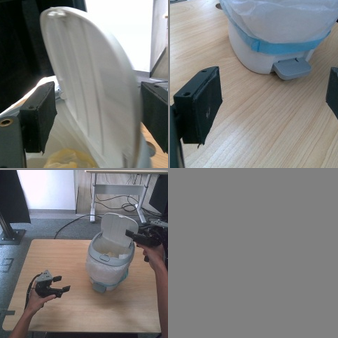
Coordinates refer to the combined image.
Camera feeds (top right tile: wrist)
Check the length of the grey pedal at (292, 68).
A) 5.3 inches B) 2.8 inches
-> B
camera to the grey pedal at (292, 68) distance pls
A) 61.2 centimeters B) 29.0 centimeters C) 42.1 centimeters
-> B
